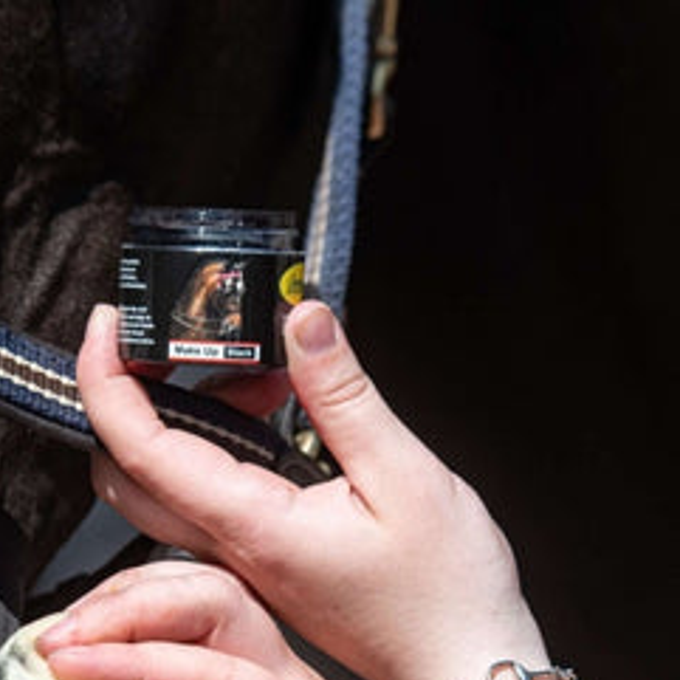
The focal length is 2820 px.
Ranking the black jar at 207,286 and the spot at 523,224 by distance from the camera, which comes out farther? Answer in a sentence. Between the spot at 523,224 and the black jar at 207,286, the one that lies farther from the camera is the spot at 523,224.
For the log: distance between the spot at 489,413 and the black jar at 207,286? Answer in a sentence. The Euclidean distance from the spot at 489,413 to the black jar at 207,286 measures 36 centimeters.
The spot at 489,413 closer than the spot at 396,478? no
Estimate depth: the spot at 481,187. Answer in a sentence. The distance between the lens and the spot at 481,187 is 128 centimeters.
